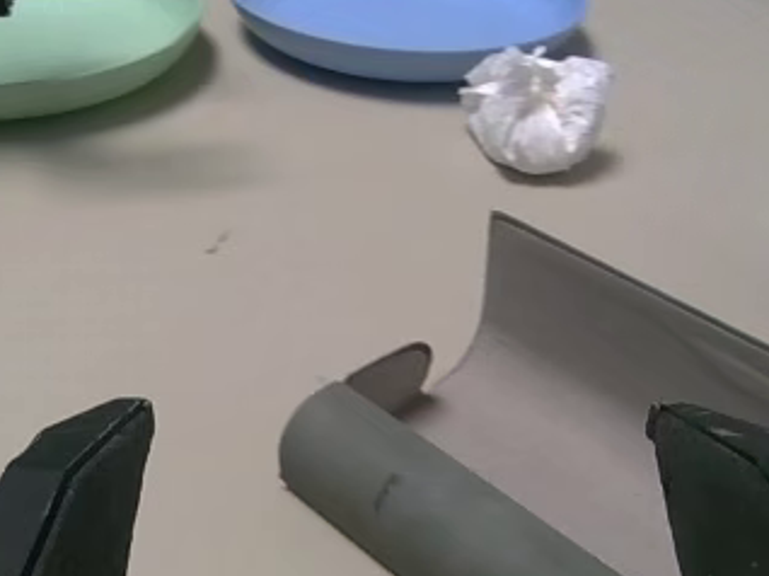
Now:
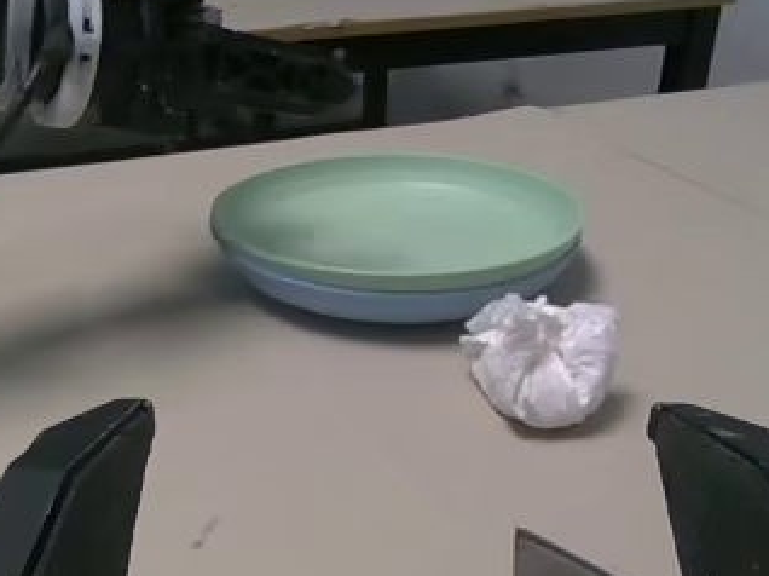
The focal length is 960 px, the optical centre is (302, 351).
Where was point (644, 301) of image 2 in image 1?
[642, 76]
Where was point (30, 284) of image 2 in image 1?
[48, 30]
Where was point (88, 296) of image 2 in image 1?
[105, 44]
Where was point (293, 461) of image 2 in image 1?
[296, 187]
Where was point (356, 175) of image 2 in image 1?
out of view
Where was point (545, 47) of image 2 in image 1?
out of view
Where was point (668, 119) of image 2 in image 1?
out of view
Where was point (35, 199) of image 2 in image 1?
out of view
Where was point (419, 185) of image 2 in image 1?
out of view
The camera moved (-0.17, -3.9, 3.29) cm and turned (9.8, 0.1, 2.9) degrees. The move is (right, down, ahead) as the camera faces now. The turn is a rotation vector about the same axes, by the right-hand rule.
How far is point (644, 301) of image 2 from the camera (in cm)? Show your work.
In image 1: (642, 76)
Lens distortion: small
Corrected for the turn = (642, 76) rotated by (-9.8, -0.1, -2.9) degrees = (619, 231)
Parallax in y = 231 − 301 = -70 px
Pixels from centre = 231 − 351 = -120 px
Depth = (focal length × move down − pixels from centre × move ahead) ÷ parallax = (960 × (-3.9) − (-120) × 3.29) ÷ (-70) = (-3744 − (-394.8)) ÷ (-70) = -3349.2 ÷ (-70) = 47.8 cm
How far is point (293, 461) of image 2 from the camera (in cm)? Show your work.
In image 1: (296, 187)
Lens distortion: small
Corrected for the turn = (296, 187) rotated by (-9.8, -0.1, -2.9) degrees = (290, 353)
Parallax in y = 353 − 461 = -108 px
Pixels from centre = 353 − 351 = 2 px
Depth = (focal length × move down − pixels from centre × move ahead) ÷ parallax = (960 × (-3.9) − 2 × 3.29) ÷ (-108) = (-3744 − 6.58) ÷ (-108) = -3750.58 ÷ (-108) = 34.7 cm
